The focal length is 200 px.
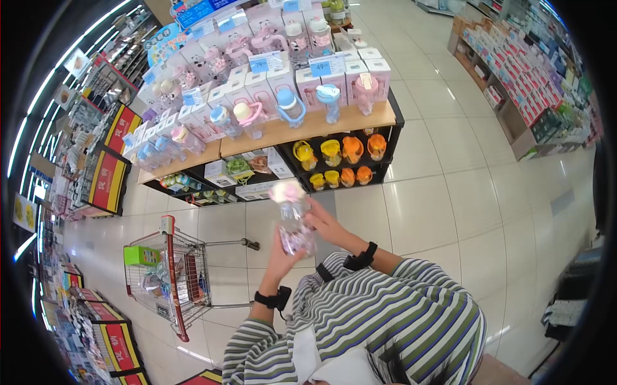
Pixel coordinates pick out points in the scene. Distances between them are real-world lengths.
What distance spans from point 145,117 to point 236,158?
0.897 metres

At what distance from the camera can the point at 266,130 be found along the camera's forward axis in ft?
2.834

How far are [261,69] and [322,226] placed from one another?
2.156ft

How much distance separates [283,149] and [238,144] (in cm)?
22.8

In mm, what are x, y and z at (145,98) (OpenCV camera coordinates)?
(-1046, -562, 844)

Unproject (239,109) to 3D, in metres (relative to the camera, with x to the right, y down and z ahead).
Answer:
(-0.280, -0.315, 0.729)

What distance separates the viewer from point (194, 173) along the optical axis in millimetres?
1072

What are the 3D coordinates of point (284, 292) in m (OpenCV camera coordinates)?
(-0.063, 0.277, 0.456)

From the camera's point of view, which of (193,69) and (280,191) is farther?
(193,69)

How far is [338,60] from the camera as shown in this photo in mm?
645

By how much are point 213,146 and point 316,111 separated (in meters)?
0.568

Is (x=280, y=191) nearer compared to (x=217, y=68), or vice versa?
(x=280, y=191)

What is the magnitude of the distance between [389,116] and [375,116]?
2.56 inches

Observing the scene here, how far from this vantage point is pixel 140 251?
90.7cm

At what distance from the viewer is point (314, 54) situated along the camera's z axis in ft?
2.733

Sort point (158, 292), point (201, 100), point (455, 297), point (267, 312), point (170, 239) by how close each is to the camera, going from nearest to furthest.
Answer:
point (455, 297)
point (267, 312)
point (170, 239)
point (201, 100)
point (158, 292)

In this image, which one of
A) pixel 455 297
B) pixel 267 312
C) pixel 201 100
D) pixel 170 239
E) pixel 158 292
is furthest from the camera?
pixel 158 292

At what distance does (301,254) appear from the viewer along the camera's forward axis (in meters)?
0.433

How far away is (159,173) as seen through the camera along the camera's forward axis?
102.5 cm

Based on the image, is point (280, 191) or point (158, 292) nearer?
point (280, 191)

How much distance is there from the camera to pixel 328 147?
3.460 feet

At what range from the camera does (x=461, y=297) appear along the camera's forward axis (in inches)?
6.84

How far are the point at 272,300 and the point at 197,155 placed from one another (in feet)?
2.873
